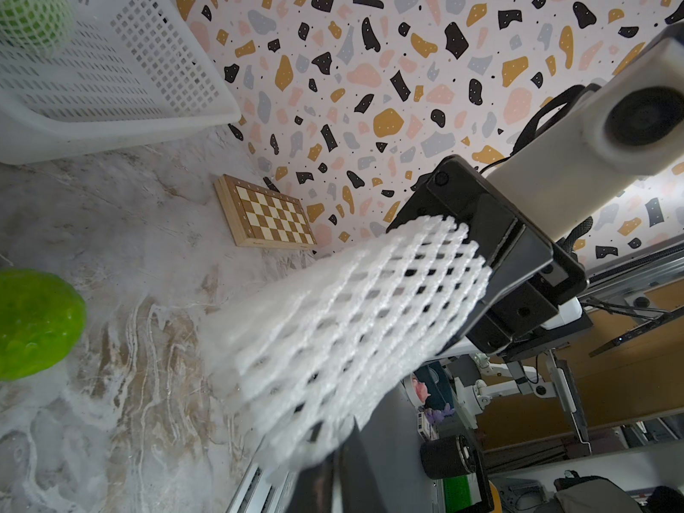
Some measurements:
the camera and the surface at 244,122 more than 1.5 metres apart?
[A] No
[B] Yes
[A] No
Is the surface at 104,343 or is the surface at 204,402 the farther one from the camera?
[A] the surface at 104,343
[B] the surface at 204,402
[B] the surface at 204,402
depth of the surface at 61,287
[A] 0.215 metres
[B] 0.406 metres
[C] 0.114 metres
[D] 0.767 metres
[A] 0.215 metres
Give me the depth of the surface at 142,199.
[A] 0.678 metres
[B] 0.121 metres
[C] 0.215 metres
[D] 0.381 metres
[D] 0.381 metres
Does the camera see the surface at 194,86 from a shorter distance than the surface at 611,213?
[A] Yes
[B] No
[A] Yes
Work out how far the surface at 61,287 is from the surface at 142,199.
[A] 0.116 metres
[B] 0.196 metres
[B] 0.196 metres
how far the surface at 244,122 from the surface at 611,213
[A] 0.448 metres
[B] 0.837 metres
[B] 0.837 metres
